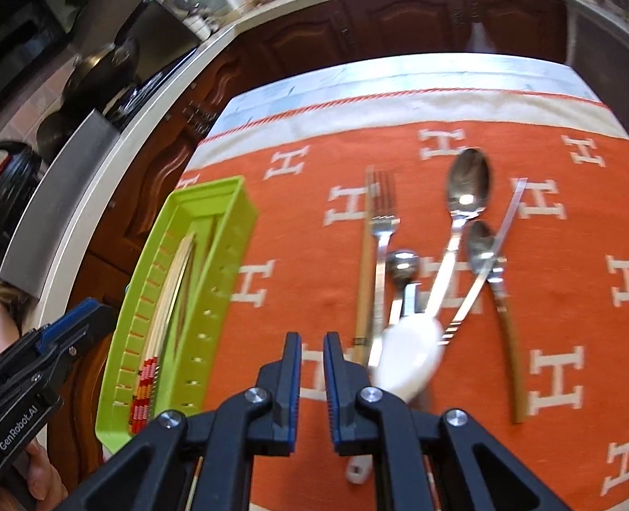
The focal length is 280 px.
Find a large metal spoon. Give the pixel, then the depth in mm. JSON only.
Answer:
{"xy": [468, 186], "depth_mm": 196}

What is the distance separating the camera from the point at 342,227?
0.24m

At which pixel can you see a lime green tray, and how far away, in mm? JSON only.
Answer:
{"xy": [219, 254], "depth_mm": 228}

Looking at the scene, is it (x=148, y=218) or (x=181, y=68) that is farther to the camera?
(x=181, y=68)

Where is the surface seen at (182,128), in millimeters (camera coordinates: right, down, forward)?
(-296, -292, 538)

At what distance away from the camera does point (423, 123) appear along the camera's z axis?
26.6 centimetres

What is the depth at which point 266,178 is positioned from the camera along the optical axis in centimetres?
31.1

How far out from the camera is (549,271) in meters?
0.15

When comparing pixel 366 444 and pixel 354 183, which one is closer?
pixel 366 444

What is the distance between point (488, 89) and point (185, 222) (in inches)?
16.46

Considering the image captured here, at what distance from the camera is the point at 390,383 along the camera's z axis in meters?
0.14

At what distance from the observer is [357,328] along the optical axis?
0.19m

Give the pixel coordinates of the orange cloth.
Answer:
[584,227]

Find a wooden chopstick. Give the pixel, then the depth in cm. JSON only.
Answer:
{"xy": [364, 282], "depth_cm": 20.7}

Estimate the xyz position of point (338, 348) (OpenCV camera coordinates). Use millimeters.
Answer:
(10, 37, 108)

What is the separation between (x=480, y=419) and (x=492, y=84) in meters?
0.39

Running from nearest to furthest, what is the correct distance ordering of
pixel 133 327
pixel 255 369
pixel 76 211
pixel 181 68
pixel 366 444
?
pixel 366 444 → pixel 255 369 → pixel 133 327 → pixel 76 211 → pixel 181 68

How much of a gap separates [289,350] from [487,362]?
0.14m

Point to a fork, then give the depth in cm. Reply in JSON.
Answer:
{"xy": [382, 236], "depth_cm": 22.0}

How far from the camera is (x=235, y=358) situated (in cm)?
21.9

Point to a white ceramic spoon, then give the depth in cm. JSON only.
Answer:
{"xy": [411, 355], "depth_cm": 14.7}

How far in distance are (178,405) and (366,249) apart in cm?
19.8

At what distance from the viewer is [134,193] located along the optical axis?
43.5 centimetres
